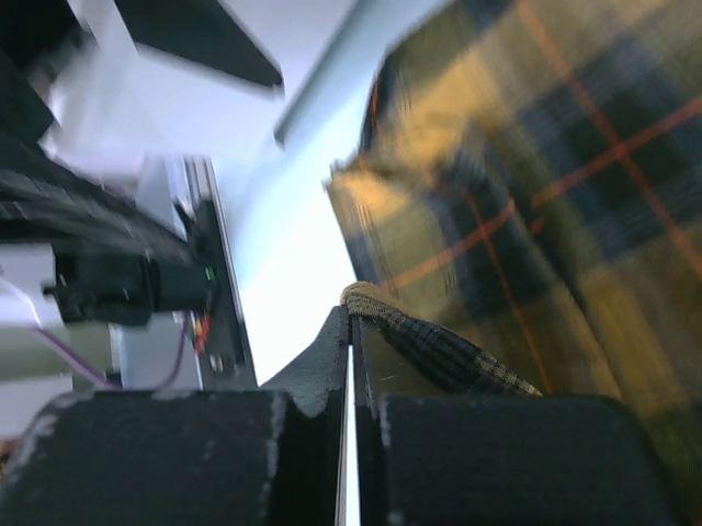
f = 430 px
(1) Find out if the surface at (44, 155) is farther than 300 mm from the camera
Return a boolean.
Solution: False
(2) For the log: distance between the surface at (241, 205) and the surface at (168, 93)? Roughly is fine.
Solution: 165 mm
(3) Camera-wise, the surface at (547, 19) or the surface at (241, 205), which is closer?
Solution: The surface at (547, 19)
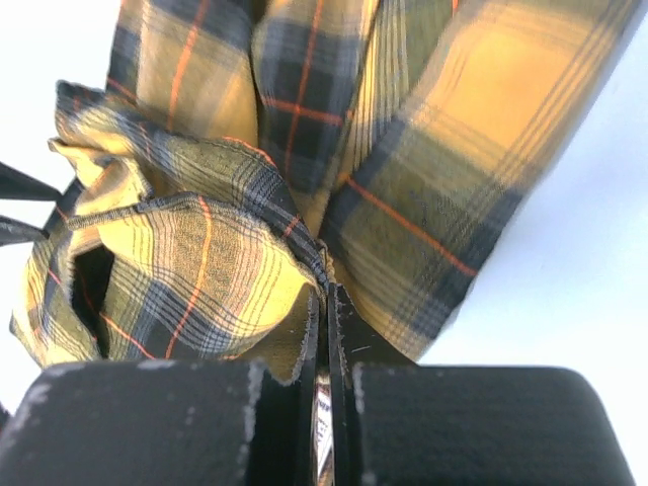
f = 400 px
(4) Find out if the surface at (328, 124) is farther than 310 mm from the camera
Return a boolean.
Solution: False
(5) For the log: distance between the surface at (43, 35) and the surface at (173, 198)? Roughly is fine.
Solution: 376 mm
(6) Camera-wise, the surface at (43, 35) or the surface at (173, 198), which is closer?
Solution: The surface at (173, 198)
